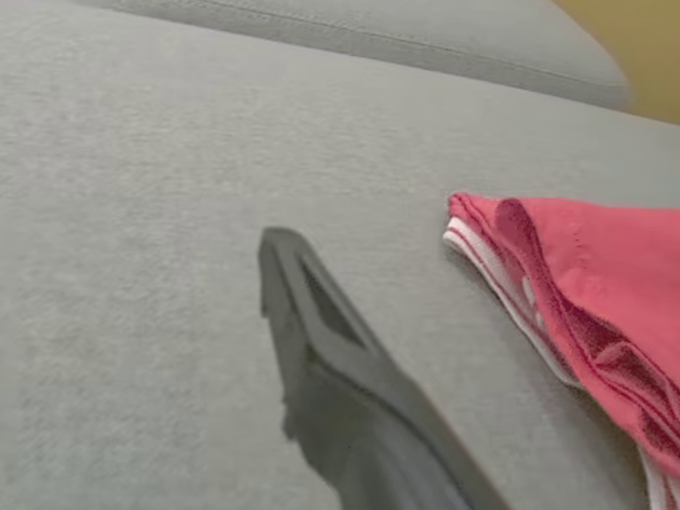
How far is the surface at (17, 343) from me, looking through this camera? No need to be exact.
approx. 176 millimeters
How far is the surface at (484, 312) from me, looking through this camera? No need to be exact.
approx. 268 millimeters
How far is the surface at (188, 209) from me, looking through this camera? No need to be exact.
approx. 245 millimeters
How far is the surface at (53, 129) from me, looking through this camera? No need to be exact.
approx. 250 millimeters
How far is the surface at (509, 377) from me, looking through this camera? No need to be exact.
approx. 249 millimeters
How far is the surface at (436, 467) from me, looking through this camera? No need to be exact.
approx. 77 millimeters
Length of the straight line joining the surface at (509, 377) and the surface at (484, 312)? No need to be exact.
approx. 27 millimeters
